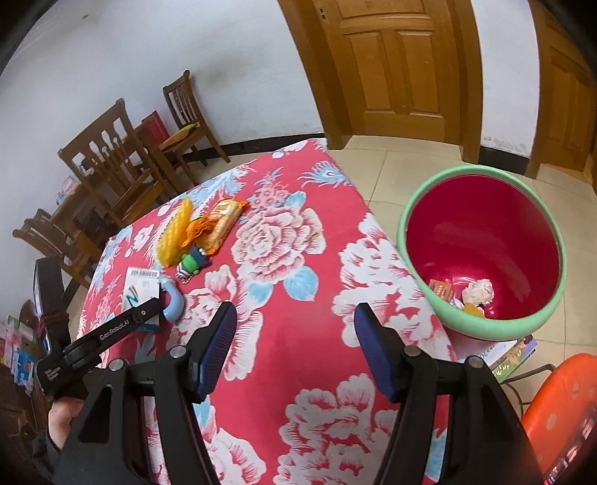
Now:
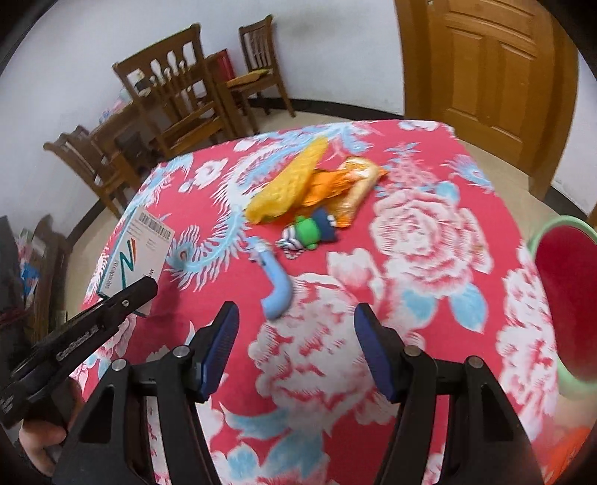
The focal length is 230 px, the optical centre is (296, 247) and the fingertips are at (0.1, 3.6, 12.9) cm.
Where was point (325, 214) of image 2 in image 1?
[197, 248]
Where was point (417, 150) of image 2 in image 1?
[279, 174]
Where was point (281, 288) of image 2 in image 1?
[176, 302]
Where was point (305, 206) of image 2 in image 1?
[182, 247]
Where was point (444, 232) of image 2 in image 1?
[284, 234]
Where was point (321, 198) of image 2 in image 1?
[191, 239]
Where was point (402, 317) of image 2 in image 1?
[247, 303]
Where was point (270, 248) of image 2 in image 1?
[170, 280]
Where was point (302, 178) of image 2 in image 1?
[175, 230]
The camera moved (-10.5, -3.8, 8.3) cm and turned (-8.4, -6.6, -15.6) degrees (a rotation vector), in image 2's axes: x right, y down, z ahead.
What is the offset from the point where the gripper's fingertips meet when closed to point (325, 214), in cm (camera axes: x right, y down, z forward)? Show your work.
In image 1: (197, 248)
Lens distortion: too large to triangulate
Depth ≈ 18.4 cm
Right of the camera = (x − centre x) × depth ÷ focal length = (325 − 296) × 18.4 ÷ 230 = 2.3 cm
Down from the camera = (y − centre y) × depth ÷ focal length = (214 − 247) × 18.4 ÷ 230 = -2.6 cm
Offset = (right, down, depth) − fingertips = (2.3, -2.6, 18.4) − (0.1, 3.6, 12.9) = (2.2, -6.2, 5.5) cm
Between the fingers? no
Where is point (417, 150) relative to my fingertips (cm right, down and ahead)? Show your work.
In image 1: (279, 174)
Lens distortion: too large to triangulate
Depth ≈ 24.9 cm
Right of the camera ≈ 15.7 cm
Down from the camera ≈ -12.5 cm
Offset = (right, down, depth) − fingertips = (15.7, -12.5, 24.9) − (0.1, 3.6, 12.9) = (15.6, -16.1, 12.0) cm
Between the fingers? no
